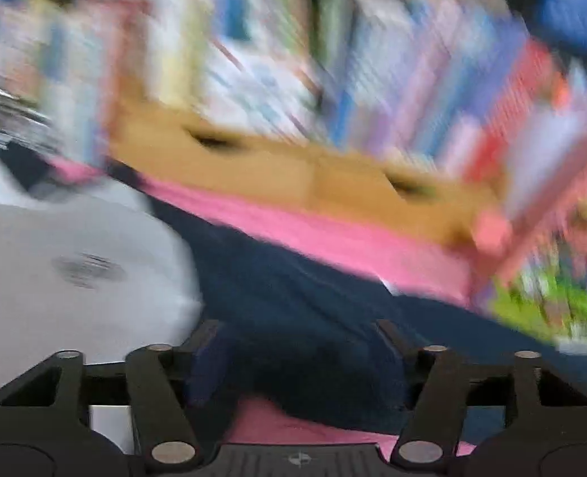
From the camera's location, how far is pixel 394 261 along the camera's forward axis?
42.8cm

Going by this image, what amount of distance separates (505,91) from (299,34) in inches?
10.32

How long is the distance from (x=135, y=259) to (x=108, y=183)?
11.4 cm

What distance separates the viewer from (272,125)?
0.45 m

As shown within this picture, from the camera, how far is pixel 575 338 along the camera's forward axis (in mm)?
323

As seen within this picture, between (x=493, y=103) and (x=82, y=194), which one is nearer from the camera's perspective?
(x=82, y=194)

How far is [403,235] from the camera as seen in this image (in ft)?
1.59

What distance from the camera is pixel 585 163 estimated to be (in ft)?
1.00

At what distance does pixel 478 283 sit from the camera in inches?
15.37

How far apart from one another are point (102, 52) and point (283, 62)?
0.23 meters

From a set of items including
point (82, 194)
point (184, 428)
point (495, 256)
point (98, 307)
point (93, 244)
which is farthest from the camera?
point (495, 256)

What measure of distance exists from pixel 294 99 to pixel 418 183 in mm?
168

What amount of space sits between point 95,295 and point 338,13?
15.86 inches

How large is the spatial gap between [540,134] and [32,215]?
1.735 ft

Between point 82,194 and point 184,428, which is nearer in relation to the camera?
point 184,428

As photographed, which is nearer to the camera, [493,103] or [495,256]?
[495,256]

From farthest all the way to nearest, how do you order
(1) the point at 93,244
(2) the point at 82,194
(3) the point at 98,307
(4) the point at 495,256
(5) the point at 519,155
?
1. (5) the point at 519,155
2. (4) the point at 495,256
3. (2) the point at 82,194
4. (1) the point at 93,244
5. (3) the point at 98,307

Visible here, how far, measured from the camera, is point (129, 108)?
0.45 m

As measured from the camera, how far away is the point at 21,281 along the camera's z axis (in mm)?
232

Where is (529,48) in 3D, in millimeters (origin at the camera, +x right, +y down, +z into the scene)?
(289, -232, 426)

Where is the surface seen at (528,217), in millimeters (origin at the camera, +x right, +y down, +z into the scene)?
(236, -20, 382)

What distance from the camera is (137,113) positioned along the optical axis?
1.479ft

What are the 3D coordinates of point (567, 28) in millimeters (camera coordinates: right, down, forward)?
(335, -255, 393)
